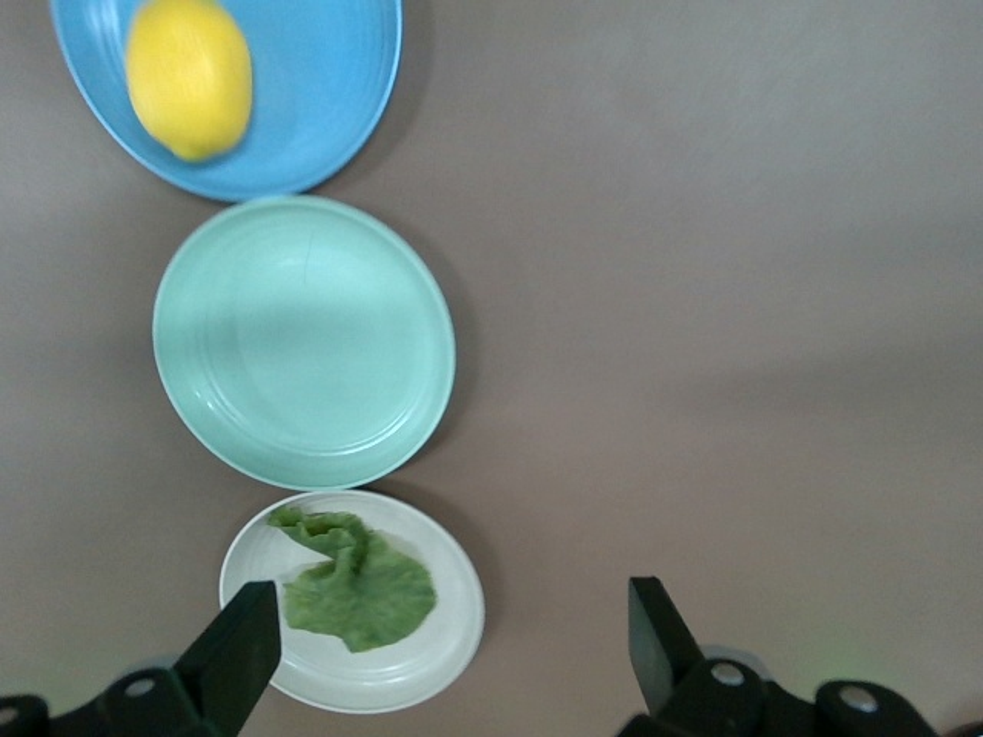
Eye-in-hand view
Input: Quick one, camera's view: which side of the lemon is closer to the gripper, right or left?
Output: right
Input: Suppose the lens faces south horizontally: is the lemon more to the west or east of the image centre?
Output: east
